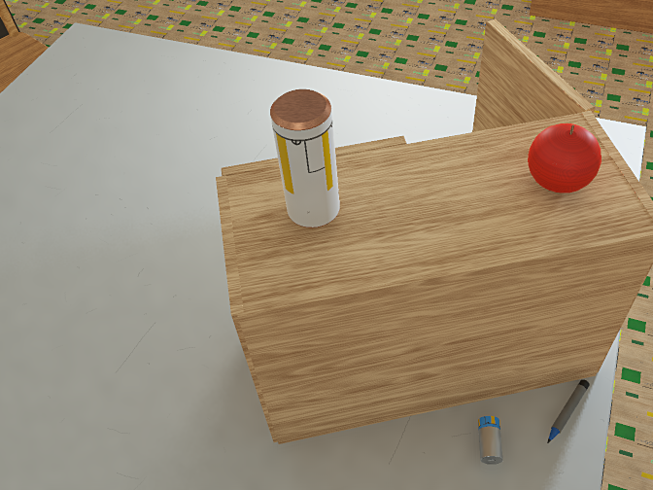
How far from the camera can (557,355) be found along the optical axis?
0.781 metres

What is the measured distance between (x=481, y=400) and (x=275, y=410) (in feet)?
0.875

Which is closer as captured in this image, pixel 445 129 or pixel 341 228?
pixel 341 228

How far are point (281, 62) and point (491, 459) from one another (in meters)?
0.863

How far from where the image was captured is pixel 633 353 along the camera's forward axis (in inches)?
69.77

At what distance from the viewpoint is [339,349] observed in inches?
26.67

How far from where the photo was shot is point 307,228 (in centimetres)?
66.1

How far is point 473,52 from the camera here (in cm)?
265.8

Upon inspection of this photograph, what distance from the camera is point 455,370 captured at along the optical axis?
76.2 cm

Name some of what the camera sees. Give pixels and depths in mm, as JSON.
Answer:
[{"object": "battery", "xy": [490, 439], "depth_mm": 779}, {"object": "marker", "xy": [568, 408], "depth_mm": 810}, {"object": "can", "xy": [306, 157], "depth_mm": 583}]

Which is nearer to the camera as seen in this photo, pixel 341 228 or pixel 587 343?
pixel 341 228

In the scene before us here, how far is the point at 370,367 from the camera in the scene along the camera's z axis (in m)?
0.718

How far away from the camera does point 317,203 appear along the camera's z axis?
2.067 ft

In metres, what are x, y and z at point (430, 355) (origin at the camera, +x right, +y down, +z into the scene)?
(0.114, 0.120, 0.723)

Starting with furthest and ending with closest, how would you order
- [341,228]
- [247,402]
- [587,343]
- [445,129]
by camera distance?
1. [445,129]
2. [247,402]
3. [587,343]
4. [341,228]

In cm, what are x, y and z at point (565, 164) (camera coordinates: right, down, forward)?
(22.4, -7.5, 62.1)

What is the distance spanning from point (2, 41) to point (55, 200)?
4.124ft

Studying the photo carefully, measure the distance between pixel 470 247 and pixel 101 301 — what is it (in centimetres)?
58.6
